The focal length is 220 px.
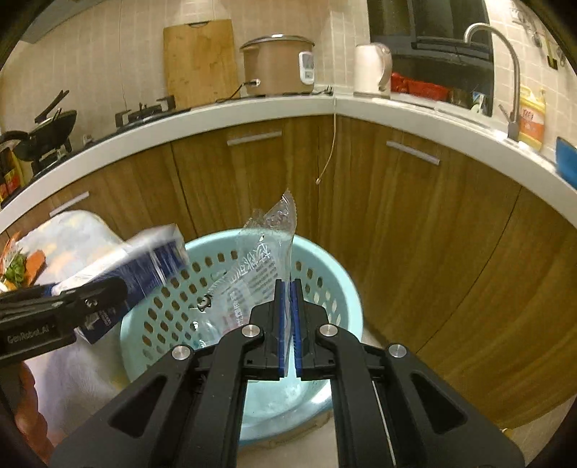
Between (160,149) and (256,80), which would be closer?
(160,149)

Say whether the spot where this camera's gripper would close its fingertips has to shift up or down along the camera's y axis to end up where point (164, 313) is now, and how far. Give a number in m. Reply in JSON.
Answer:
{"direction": "down", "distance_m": 0.073}

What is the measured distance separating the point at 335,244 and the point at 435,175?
48.6 cm

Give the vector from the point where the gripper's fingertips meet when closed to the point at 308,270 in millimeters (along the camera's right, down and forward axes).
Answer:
(26, 11, 162)

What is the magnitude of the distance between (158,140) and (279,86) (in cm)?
45.5

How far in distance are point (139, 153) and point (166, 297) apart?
327 millimetres

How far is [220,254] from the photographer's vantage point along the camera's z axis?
32.4 cm

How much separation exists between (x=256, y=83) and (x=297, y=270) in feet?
2.136

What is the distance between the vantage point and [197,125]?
1.358 ft

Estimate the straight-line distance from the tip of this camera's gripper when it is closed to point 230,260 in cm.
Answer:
22.0

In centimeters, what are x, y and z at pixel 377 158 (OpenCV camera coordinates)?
(22.3, -18.8, 49.8)

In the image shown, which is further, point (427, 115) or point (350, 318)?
point (427, 115)

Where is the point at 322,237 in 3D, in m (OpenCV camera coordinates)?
(0.128, 0.013, 0.821)

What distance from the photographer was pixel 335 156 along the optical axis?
63.6cm

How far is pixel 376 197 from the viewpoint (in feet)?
1.809

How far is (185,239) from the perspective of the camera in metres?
0.560

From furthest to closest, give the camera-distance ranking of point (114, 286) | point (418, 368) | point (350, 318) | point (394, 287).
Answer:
point (394, 287) → point (350, 318) → point (114, 286) → point (418, 368)

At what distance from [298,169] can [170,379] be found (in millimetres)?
616

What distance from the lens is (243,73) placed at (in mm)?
807

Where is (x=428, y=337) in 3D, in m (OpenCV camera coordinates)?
(0.409, 0.299, 0.499)

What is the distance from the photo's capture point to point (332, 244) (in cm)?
83.5

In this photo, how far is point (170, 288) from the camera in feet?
0.914

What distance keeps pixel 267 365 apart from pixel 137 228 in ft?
1.811

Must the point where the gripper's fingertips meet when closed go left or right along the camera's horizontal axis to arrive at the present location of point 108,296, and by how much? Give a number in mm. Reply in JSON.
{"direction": "left", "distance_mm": 118}

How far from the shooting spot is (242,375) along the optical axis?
0.214 feet

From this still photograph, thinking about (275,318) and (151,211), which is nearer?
(275,318)

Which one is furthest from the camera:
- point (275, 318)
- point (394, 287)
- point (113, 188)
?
point (394, 287)
